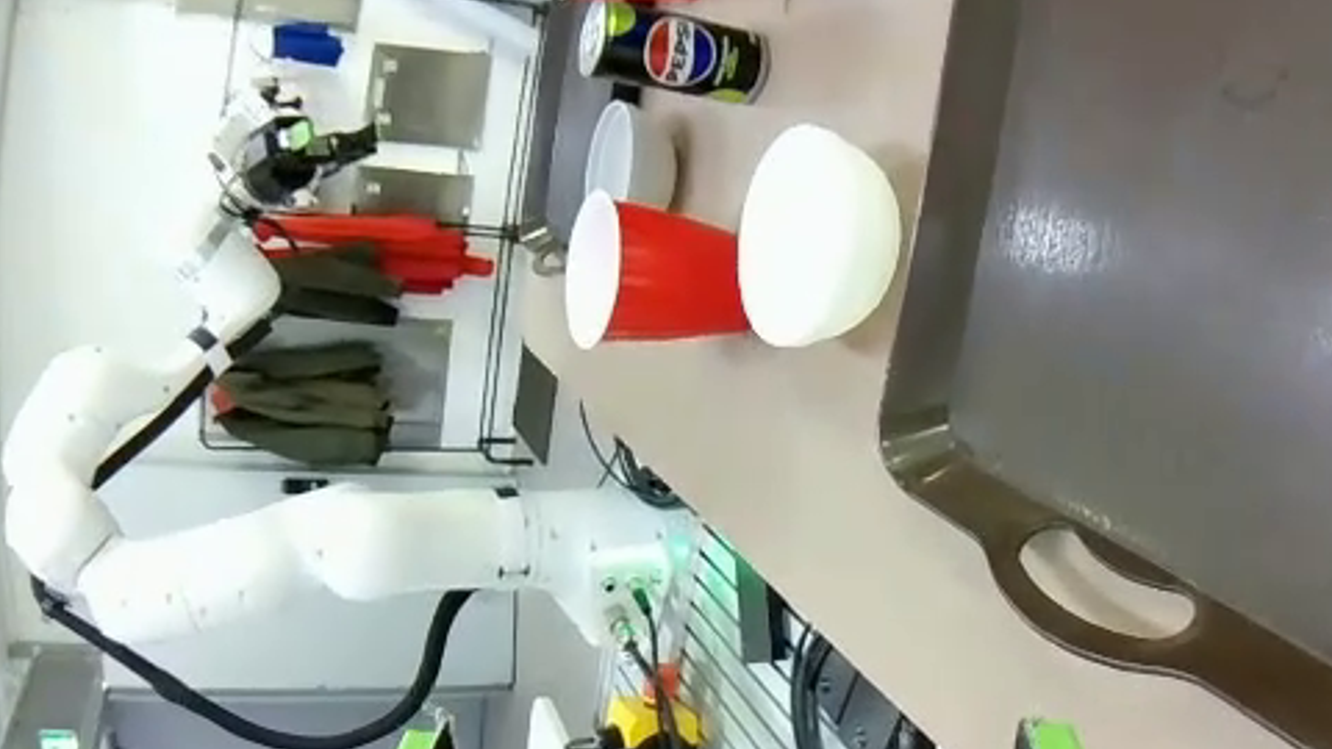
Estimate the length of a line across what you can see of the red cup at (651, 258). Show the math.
Actual span ≈ 8.3 cm
Opposite edges: (646, 207), (659, 339)
Apparent span = √((659 − 646)² + (339 − 207)²) = 133 px
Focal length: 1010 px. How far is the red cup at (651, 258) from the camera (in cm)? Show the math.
Distance = focal length × actual span ÷ apparent span = 1010 × 8.3 ÷ 133 = 63.0 cm
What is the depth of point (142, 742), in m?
3.931
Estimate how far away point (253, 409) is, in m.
3.678
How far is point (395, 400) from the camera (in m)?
4.276
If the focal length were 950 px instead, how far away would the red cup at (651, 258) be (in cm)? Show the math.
Distance = focal length × actual span ÷ apparent span = 950 × 8.3 ÷ 133 = 59.3 cm
